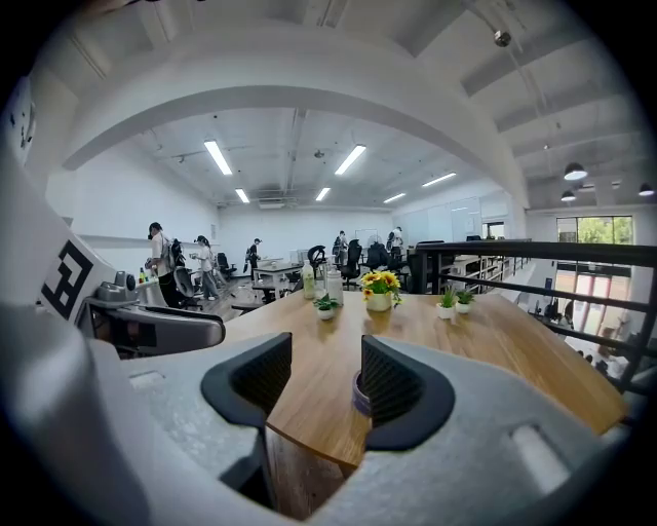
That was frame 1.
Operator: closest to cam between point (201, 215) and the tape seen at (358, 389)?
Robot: The tape seen at (358, 389) is nearer the lens.
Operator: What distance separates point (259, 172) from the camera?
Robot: The camera is 12.8 feet from point (259, 172).
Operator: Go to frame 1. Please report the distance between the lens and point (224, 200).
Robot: Somewhere near 16.4 feet.
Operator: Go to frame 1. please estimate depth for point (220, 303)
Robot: That's 9.6 feet.
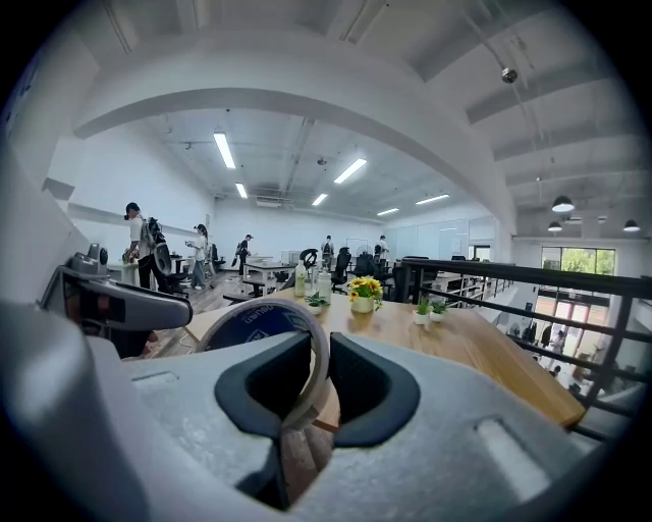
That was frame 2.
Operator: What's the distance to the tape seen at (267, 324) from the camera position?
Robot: Close to 0.4 feet.
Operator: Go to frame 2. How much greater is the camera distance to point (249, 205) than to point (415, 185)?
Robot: Point (249, 205) is 3.7 feet farther back.
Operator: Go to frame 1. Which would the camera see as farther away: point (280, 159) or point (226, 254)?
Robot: Point (226, 254), I'd say.
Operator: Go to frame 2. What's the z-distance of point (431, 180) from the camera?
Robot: About 12.4 feet.
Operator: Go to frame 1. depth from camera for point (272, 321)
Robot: I'd say 2.0 feet.
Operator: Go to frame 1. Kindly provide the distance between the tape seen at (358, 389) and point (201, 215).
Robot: Close to 19.8 feet.
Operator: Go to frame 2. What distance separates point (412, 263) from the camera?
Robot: I'd say 4.0 feet.
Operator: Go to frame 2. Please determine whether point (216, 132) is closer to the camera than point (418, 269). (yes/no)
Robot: no
